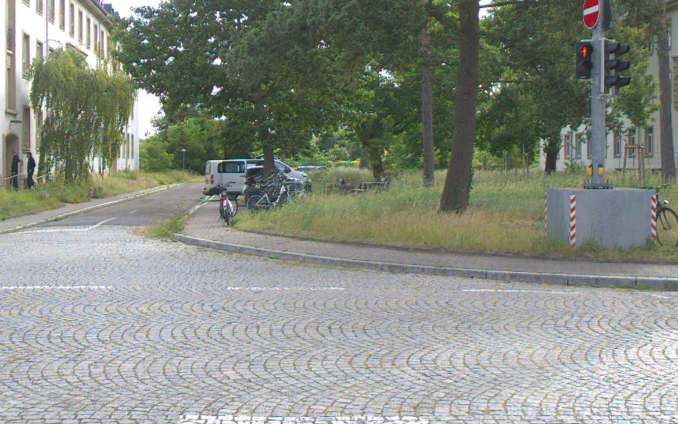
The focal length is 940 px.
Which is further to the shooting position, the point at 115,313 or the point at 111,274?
the point at 111,274

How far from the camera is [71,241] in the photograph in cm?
1981

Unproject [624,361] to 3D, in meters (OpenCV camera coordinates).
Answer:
(2.21, 1.10, 7.50)

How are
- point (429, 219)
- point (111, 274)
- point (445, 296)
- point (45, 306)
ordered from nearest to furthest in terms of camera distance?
1. point (45, 306)
2. point (445, 296)
3. point (111, 274)
4. point (429, 219)

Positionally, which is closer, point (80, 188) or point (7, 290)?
point (7, 290)

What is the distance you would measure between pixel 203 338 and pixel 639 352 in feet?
12.0

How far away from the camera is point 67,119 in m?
46.4

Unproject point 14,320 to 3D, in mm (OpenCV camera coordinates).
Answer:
(-3211, 1023, 9167)

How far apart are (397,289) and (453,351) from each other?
3.97 m

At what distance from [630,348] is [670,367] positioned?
2.21ft

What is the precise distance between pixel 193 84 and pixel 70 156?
1259 cm

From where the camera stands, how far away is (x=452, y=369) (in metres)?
7.17

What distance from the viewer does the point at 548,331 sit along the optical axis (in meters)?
8.71

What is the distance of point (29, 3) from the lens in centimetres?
4582

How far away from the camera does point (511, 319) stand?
932cm

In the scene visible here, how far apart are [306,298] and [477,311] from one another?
2.02 m

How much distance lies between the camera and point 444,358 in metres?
7.56

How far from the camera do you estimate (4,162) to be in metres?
41.2

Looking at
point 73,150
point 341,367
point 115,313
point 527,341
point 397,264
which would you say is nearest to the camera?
point 341,367

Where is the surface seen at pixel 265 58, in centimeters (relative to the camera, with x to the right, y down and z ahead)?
(-151, -301, 1911)

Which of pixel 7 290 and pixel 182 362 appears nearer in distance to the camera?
pixel 182 362

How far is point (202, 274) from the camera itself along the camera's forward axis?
44.9ft

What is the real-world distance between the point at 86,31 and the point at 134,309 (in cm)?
5566
